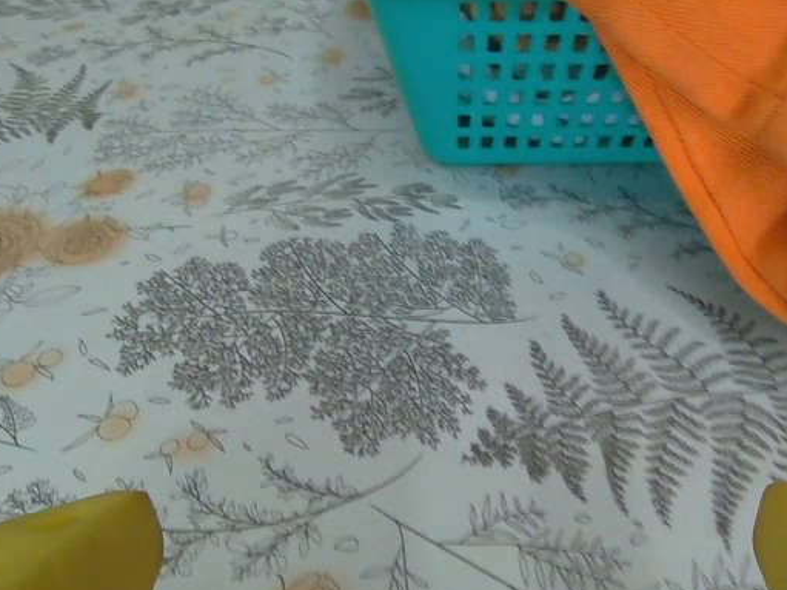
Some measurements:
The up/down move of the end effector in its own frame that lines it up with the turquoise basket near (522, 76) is 48 mm up.
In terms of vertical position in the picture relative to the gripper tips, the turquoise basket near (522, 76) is further up.
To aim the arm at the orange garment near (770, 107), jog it 90 mm right and 47 mm up.
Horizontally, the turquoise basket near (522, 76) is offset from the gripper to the right.
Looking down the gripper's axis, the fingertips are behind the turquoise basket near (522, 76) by 182 mm.
